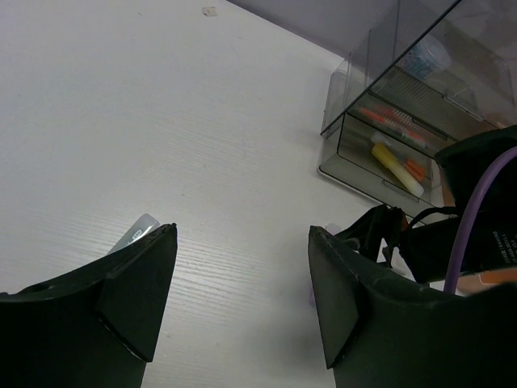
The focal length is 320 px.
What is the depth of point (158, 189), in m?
0.383
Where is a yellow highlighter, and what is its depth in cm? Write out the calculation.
Pixel: (381, 153)
Edge pixels: (374, 145), (421, 195)
Apparent size = sqrt((421 - 374)**2 + (195 - 145)**2) = 69 px
Physical size ~ 12.4 cm
Distance from the camera = focal length * physical size / apparent size = 320 * 12.4 / 69 = 57.5 cm
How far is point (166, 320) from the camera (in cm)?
33.0
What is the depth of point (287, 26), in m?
0.615
